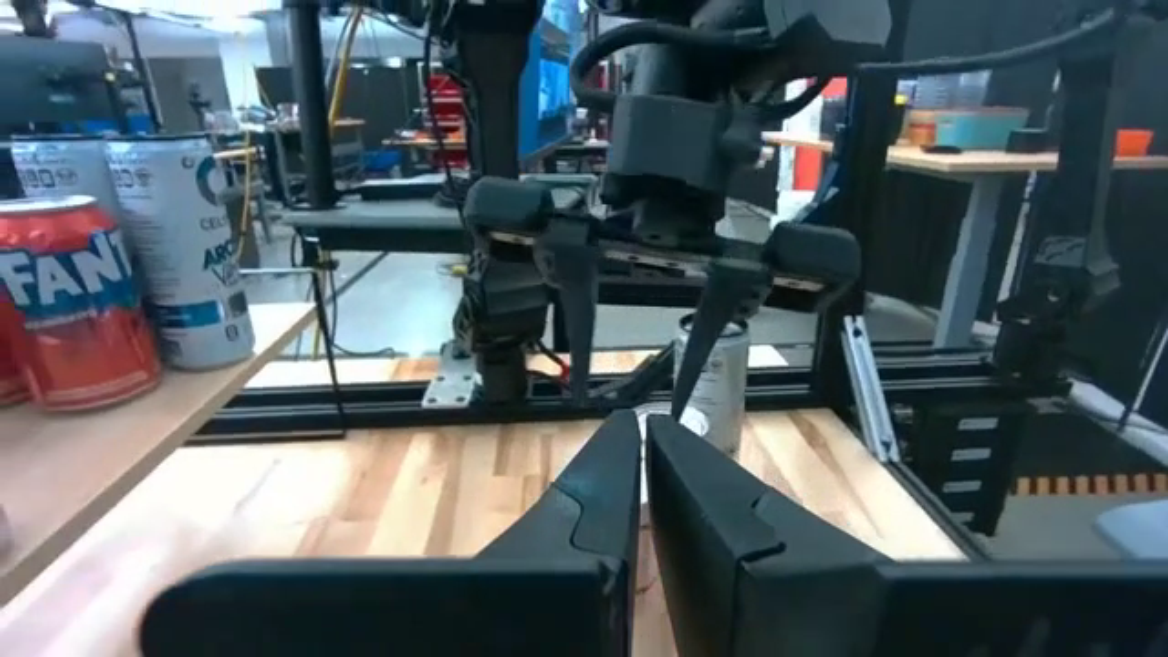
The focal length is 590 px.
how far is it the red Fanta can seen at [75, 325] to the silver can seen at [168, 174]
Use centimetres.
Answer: 10.4
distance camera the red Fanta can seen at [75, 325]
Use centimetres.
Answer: 33.6
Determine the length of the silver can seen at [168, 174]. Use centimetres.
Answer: 15.2
